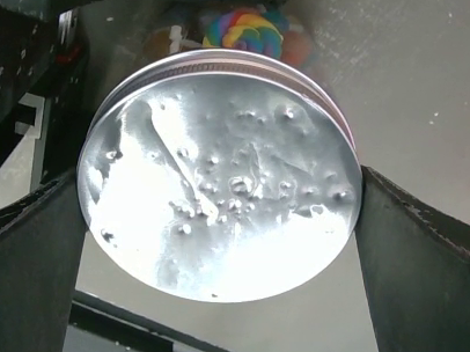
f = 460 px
For a two-finger grasp, how wide is the lid? In meters, please.
Approximately 0.08 meters.
